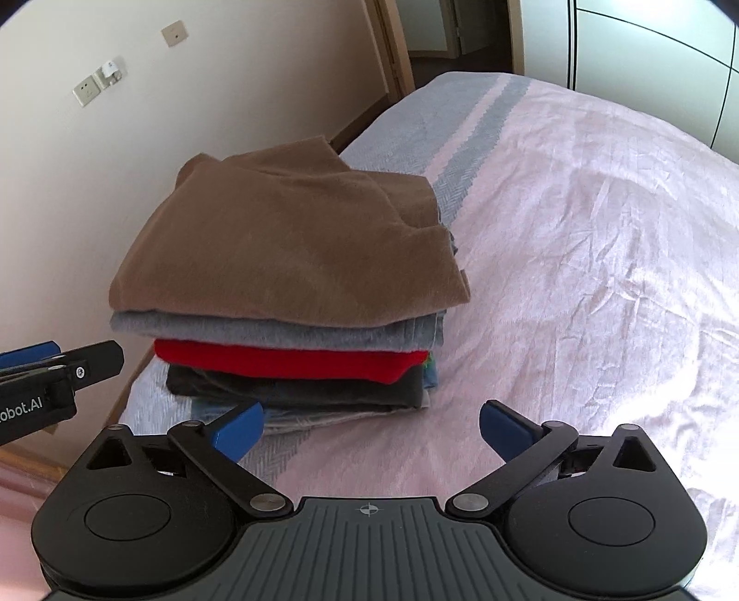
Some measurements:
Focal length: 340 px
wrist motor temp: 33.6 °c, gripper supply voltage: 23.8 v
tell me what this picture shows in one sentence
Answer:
a robot gripper is facing a pile of folded fabric items on a bed with a pale sheet, next to a wall with an outlet.
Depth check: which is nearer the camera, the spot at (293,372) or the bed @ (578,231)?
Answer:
The spot at (293,372) is closer.
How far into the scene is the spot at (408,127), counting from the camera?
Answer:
Depth: 680 mm.
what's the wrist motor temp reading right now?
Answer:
33.6 °c
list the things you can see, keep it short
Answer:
folded fabric stack, bed, gripper, wall outlet, doorway, white panels
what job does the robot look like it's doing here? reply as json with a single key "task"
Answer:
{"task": "handling or stacking folded clothes on a bed"}
